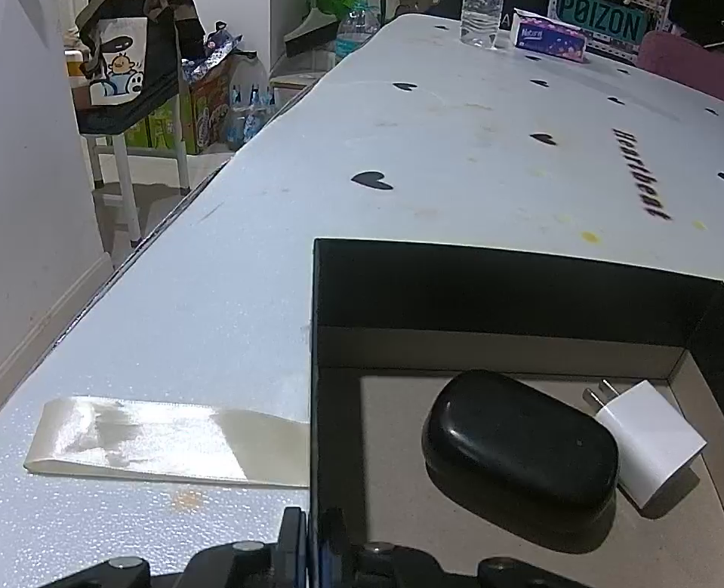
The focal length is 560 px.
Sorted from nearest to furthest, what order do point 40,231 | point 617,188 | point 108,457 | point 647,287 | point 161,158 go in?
point 108,457 → point 647,287 → point 617,188 → point 40,231 → point 161,158

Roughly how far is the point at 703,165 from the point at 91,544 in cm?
69.2

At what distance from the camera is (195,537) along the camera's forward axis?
0.181 m

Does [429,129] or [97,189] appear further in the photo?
[97,189]

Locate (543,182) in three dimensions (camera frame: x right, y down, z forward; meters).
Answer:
(0.151, -0.096, 0.446)

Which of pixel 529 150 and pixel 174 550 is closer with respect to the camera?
pixel 174 550

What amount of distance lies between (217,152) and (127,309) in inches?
77.14

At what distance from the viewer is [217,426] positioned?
0.722 ft

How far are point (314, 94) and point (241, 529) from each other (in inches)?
18.76

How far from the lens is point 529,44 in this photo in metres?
0.859

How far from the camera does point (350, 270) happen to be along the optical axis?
8.70 inches

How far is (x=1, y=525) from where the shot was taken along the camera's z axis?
0.170 m

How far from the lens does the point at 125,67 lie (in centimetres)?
124.1

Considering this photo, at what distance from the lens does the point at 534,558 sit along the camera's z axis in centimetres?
18.6

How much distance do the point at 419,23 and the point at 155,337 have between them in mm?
872

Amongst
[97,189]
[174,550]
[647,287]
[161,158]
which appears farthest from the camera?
[161,158]

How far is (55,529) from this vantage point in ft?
0.570

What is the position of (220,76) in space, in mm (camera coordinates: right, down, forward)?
(-531, -874, 2060)

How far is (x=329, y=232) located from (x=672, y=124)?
1.968 feet

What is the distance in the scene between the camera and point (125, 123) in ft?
4.378

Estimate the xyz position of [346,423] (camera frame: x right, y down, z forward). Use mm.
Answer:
(-6, 53, 227)

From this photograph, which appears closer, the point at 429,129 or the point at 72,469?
the point at 72,469

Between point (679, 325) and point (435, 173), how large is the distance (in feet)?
0.768
